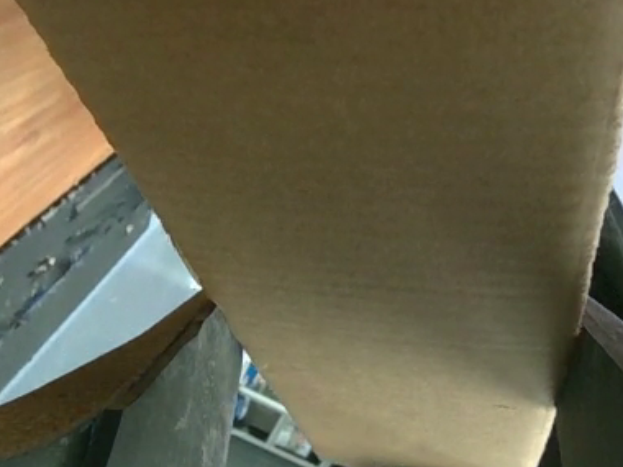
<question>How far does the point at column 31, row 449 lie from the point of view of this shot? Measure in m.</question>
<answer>0.066 m</answer>
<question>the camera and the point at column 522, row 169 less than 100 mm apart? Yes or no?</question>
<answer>yes</answer>
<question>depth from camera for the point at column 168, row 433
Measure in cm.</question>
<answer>9.9 cm</answer>
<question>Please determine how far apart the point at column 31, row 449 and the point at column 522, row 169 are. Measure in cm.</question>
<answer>5.5 cm</answer>
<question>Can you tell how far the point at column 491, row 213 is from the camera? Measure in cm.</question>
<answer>8.5 cm</answer>
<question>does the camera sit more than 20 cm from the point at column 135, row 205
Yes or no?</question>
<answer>yes</answer>
